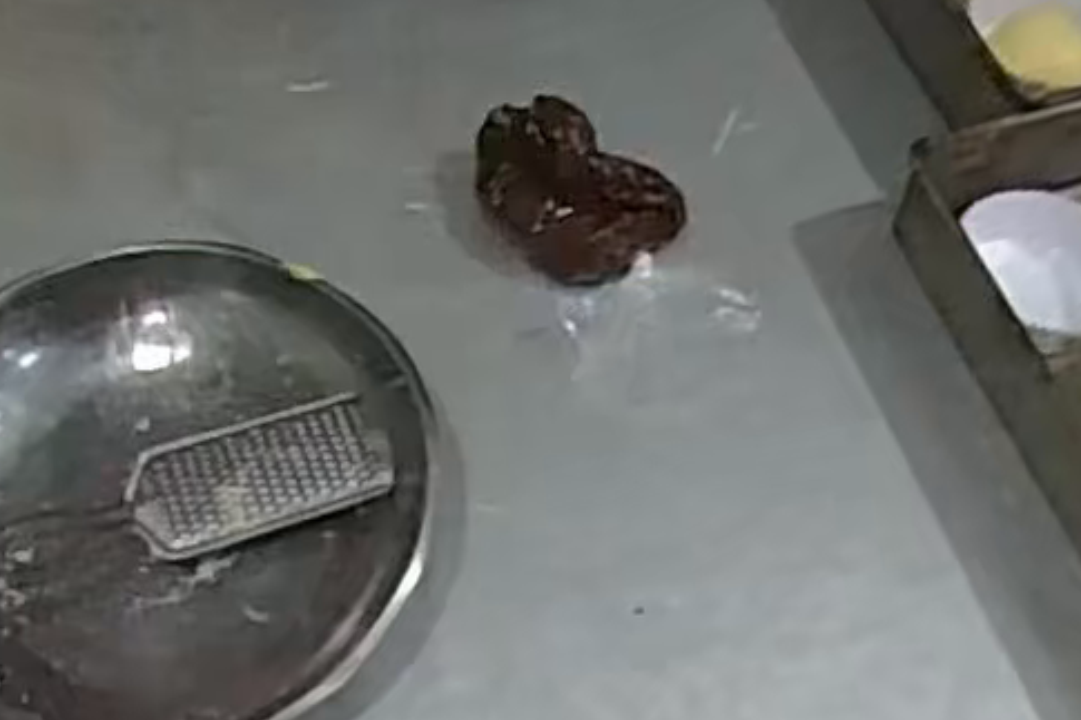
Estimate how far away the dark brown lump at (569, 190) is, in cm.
68.6
